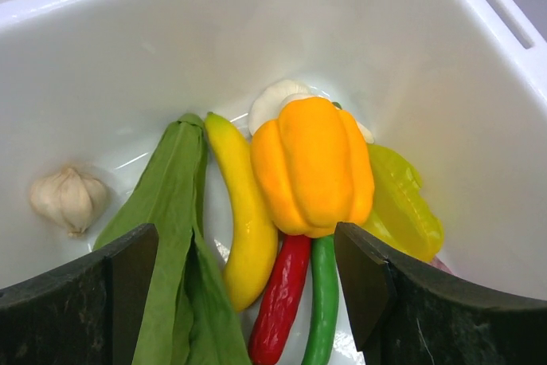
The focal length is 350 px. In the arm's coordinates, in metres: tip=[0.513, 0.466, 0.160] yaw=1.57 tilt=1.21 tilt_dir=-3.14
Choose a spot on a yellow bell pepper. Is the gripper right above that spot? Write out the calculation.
Yellow bell pepper: at (312, 169)
Going straight down, the gripper lands at: (250, 259)
Gap right in the image ≈ 0.038 m
Gap up in the image ≈ 0.045 m
Image right, in the arm's axes = (cos(yaw), sin(yaw)) = (cos(1.57), sin(1.57)) = (0.001, 1.000)
Image up, in the arm's axes = (-sin(yaw), cos(yaw)) = (-1.000, 0.001)
Move = gap right × image right + gap up × image up = 0.038 × (0.001, 1.000) + 0.045 × (-1.000, 0.001) = (-0.045, 0.038) m
New position = tip + move = (0.513, 0.466) + (-0.045, 0.038) = (0.468, 0.504) m
Distance to move = √((-0.045)² + 0.038²) = 0.059 m
Lined up (within 0.02 m)? 0.059 ≥ 0.02, so no
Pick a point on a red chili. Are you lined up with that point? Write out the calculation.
Red chili: at (281, 296)
Going straight down, the gripper lands at: (250, 259)
Gap right in the image ≈ 0.022 m
Gap up in the image ≈ -0.025 m
Image right, in the arm's axes = (cos(yaw), sin(yaw)) = (cos(1.57), sin(1.57)) = (0.001, 1.000)
Image up, in the arm's axes = (-sin(yaw), cos(yaw)) = (-1.000, 0.001)
Move = gap right × image right + gap up × image up = 0.022 × (0.001, 1.000) + (-0.025) × (-1.000, 0.001) = (0.025, 0.022) m
New position = tip + move = (0.513, 0.466) + (0.025, 0.022) = (0.538, 0.488) m
Distance to move = √(0.025² + 0.022²) = 0.033 m
Lined up (within 0.02 m)? 0.033 ≥ 0.02, so no
